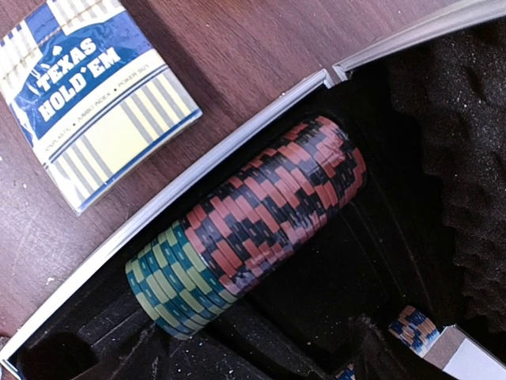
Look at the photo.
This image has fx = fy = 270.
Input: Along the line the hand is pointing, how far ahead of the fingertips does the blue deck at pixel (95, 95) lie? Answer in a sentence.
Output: The approach-axis offset between the TCP and the blue deck at pixel (95, 95) is 31 mm.
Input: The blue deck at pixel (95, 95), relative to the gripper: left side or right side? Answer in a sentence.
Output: To bring the tool in line with the blue deck at pixel (95, 95), nudge it left.
